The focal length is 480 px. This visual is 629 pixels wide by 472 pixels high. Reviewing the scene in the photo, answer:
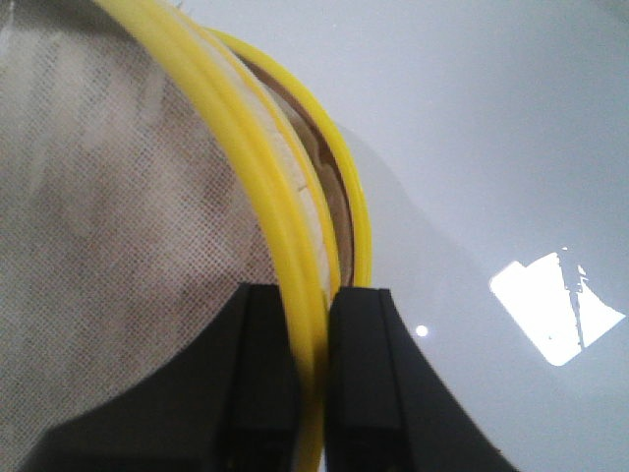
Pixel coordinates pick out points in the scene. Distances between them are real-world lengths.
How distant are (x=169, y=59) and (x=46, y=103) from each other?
76 millimetres

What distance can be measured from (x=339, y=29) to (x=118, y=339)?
207mm

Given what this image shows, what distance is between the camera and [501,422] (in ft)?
0.844

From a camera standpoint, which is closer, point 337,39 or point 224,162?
point 224,162

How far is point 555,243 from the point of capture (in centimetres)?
26.2

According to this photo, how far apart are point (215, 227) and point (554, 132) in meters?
0.211

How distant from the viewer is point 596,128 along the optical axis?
0.871 ft

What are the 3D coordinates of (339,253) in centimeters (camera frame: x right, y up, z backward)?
(1.3, -2.0, -25.2)

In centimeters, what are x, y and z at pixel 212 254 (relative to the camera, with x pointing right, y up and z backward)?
(-2.9, -1.1, -13.9)

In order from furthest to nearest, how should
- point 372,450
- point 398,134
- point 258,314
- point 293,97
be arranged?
point 398,134
point 293,97
point 258,314
point 372,450

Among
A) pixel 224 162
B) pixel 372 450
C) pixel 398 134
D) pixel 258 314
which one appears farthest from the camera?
pixel 398 134

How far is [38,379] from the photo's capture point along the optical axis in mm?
150

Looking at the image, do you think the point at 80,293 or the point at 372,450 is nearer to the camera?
the point at 372,450

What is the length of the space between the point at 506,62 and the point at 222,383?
0.836 feet

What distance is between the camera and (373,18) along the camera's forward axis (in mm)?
276

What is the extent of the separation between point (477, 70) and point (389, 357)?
22.5 cm

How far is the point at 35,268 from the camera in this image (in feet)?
0.488

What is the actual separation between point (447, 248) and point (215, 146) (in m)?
0.169

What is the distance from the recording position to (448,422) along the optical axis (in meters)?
0.073

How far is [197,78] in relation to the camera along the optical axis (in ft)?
0.282

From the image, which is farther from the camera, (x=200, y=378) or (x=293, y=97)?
(x=293, y=97)

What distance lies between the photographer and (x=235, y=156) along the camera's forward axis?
87 mm

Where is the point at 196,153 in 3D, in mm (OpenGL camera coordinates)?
(-34, 17, -136)
